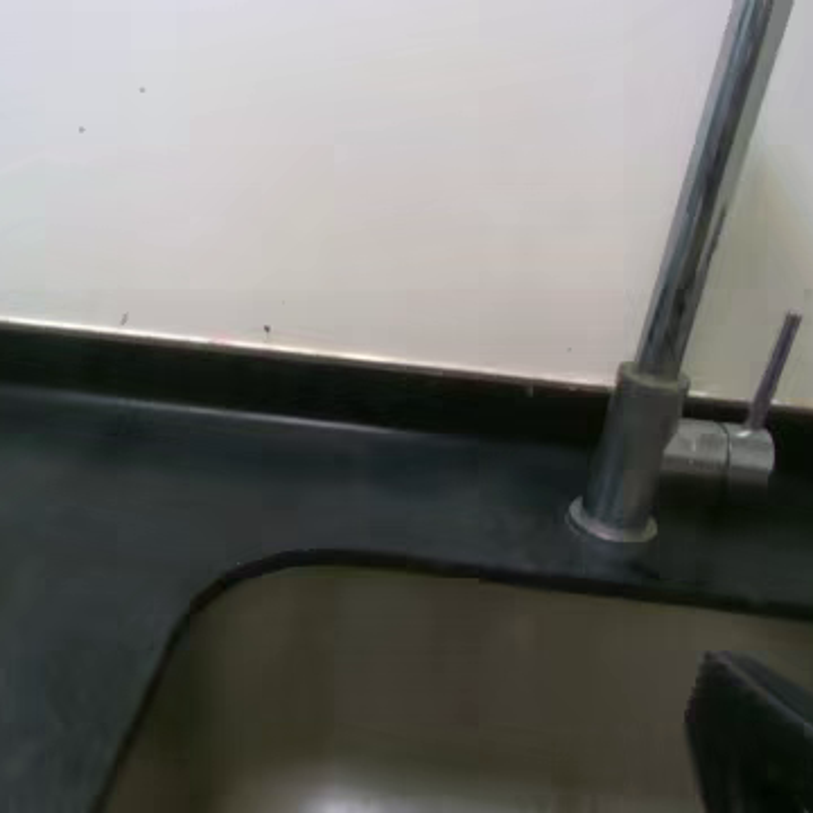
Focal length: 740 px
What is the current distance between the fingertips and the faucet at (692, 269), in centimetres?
34.2 cm in a straight line.
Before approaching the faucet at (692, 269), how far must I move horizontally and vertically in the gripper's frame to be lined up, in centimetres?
It's 17.6 cm right and 3.8 cm down in the gripper's frame.
